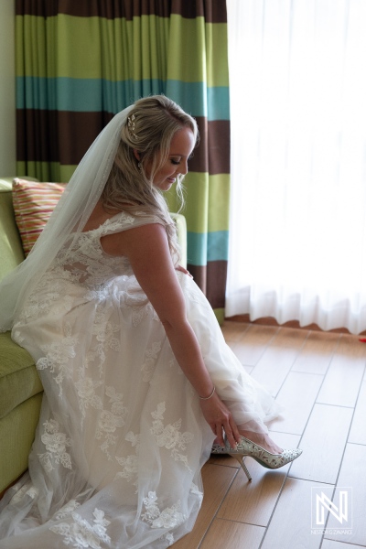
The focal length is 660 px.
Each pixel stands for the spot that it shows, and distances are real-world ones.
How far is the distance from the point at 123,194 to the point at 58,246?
0.90ft

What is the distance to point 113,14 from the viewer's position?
11.0 feet

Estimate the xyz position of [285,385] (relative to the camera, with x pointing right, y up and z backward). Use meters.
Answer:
(0.44, -0.48, -2.84)

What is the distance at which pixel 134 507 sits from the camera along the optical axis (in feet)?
6.09

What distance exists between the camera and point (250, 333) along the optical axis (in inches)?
138

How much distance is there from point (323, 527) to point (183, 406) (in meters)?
0.52

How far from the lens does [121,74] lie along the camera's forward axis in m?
3.40

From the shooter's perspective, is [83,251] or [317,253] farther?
[317,253]

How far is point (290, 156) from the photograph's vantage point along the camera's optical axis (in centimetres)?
335

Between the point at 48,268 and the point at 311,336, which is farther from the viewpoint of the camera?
the point at 311,336

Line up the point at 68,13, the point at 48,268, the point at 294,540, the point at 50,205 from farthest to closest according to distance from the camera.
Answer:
1. the point at 68,13
2. the point at 50,205
3. the point at 48,268
4. the point at 294,540

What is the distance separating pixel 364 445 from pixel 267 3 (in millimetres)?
2145

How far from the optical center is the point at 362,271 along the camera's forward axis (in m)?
3.33

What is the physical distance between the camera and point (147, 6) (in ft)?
10.8

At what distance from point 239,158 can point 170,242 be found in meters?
1.50

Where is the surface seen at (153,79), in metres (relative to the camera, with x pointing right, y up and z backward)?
(-0.15, 1.00, -3.36)

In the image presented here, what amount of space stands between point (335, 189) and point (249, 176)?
460 millimetres

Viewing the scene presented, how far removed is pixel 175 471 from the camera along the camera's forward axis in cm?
191

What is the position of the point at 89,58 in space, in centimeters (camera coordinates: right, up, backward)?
(-48, 112, -340)

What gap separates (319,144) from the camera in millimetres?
3283

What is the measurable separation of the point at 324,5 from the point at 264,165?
809 millimetres

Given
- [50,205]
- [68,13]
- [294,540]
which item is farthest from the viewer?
[68,13]

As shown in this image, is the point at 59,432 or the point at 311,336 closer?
the point at 59,432
